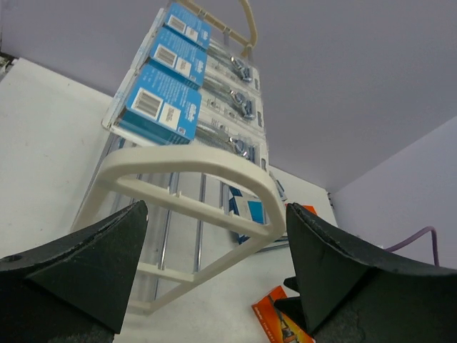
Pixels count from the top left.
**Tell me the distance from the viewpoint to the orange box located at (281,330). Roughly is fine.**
about 64 cm

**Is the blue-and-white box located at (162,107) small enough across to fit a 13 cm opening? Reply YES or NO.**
YES

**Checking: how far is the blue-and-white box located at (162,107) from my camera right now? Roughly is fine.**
about 27 cm

